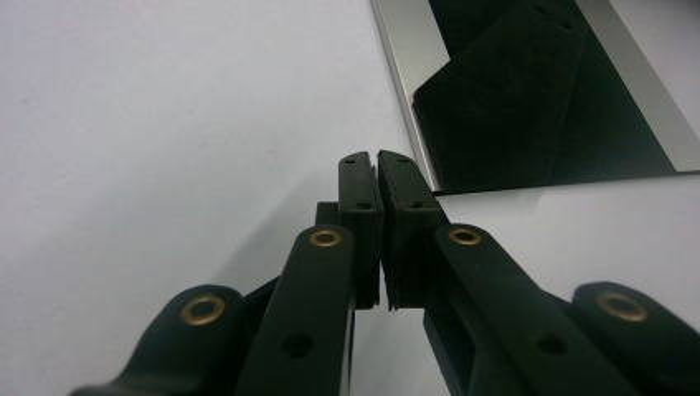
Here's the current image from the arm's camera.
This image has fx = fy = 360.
Input: How much more remote from the camera is the surface at (235, 150) than the surface at (487, 269)? Roughly is fine.
Output: roughly 0.07 m
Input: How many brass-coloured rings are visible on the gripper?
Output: Four
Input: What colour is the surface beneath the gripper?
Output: White or pale grey
Input: The spot seen at (530, 91) closer than the surface at (307, 119)?
Output: no
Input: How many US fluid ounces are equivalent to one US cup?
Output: One US cup is equivalent to eight US fluid ounces.
Input: Which is closer to the camera if you compare the surface at (444, 109) and the surface at (149, 88)?
Output: the surface at (149, 88)
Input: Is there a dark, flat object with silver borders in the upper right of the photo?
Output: Yes, a dark, flat object with silver borders is visible in the upper right.
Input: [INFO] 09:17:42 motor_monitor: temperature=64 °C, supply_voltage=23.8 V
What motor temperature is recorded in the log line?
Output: 64 °C
